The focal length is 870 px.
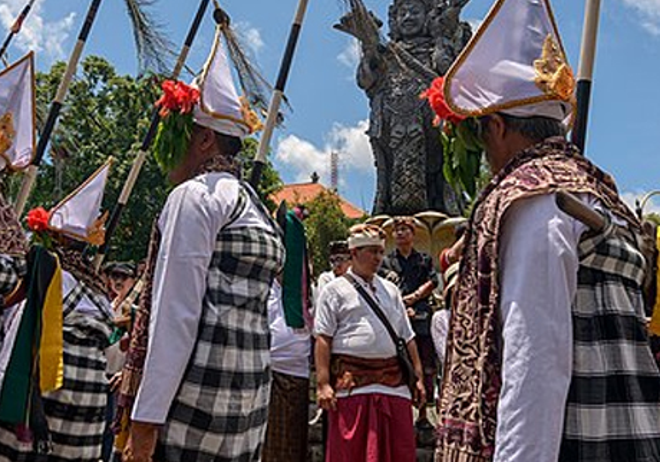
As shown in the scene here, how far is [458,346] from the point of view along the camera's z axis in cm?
251

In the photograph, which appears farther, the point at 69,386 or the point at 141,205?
the point at 141,205

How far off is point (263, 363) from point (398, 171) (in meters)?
15.1

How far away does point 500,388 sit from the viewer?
2.32 m

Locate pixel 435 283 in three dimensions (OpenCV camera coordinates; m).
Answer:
(1.26, 0.61, 10.37)

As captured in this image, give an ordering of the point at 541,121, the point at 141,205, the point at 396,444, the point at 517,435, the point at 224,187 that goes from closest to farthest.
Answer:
the point at 517,435 → the point at 541,121 → the point at 224,187 → the point at 396,444 → the point at 141,205

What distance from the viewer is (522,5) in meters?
2.71

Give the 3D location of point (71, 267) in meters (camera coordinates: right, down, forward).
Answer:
(-1.59, 0.21, 5.46)

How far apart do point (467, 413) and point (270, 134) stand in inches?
114

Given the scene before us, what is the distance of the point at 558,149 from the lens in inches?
98.0

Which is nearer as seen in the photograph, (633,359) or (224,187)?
(633,359)

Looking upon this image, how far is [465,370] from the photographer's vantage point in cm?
245

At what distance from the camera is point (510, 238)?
233cm

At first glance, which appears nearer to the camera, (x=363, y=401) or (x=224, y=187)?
(x=224, y=187)

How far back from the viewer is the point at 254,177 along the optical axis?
4.78m

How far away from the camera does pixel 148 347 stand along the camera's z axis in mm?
3165

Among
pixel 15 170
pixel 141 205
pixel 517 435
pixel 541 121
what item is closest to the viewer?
pixel 517 435

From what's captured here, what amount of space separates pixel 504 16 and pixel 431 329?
6492 millimetres

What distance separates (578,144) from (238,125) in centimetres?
150

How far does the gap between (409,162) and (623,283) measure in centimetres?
1586

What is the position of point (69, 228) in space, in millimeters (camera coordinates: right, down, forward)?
(-1653, -24, 5609)

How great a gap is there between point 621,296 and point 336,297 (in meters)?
4.32

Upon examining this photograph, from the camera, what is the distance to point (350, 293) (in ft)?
21.6
